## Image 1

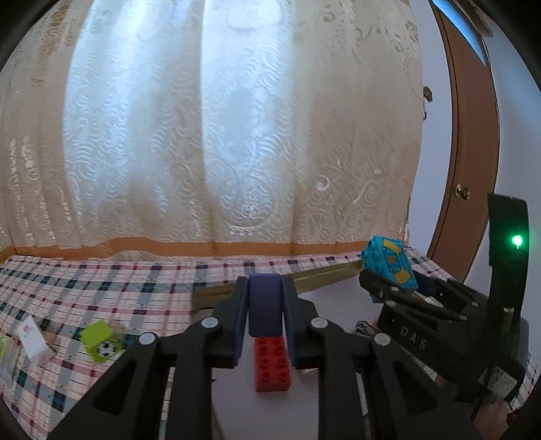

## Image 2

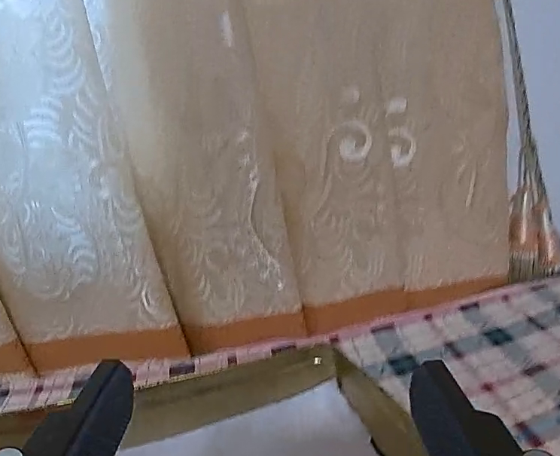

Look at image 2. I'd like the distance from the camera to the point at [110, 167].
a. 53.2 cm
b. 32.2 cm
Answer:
b. 32.2 cm
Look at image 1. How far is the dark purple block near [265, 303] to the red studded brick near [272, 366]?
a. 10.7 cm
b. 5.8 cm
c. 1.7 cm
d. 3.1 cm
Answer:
a. 10.7 cm
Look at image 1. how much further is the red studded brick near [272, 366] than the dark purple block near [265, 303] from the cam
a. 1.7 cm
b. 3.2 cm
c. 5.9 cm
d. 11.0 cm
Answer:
c. 5.9 cm
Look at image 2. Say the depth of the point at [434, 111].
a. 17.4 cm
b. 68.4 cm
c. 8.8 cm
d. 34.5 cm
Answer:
d. 34.5 cm
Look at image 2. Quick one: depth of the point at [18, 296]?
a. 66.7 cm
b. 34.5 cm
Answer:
b. 34.5 cm
